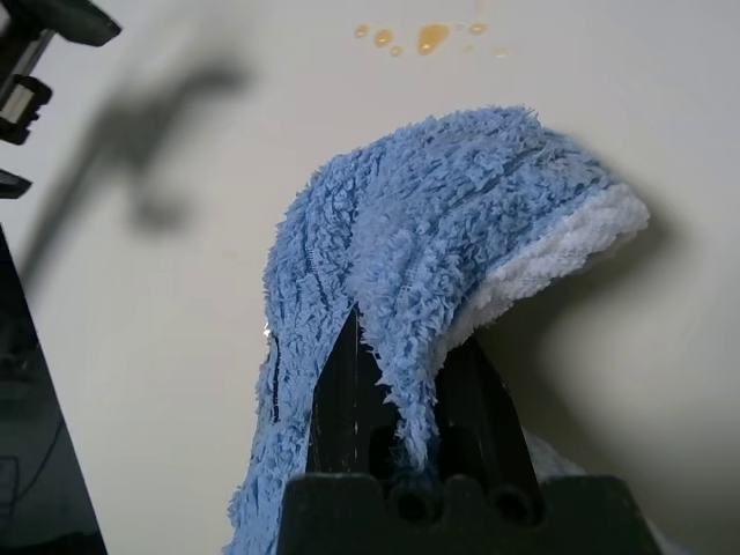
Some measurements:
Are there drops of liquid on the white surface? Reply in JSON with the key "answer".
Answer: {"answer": "yes"}
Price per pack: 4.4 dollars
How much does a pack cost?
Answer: A pack costs 4.4 dollars.
Estimate how far from the lens the rag at (428,232) is. Roughly is fine.
Answer: 9 centimeters
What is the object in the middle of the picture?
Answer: a fluffy blue and white cloth
Quick one: the surface at (345,487) or the surface at (334,295), which is farther out from the camera?
Answer: The surface at (334,295)
What's the distance from my viewpoint to the surface at (561,229)? Roughly is fine.
Answer: 9 centimeters
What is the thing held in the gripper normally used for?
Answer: It is normally used for wiping and cleaning surfaces.
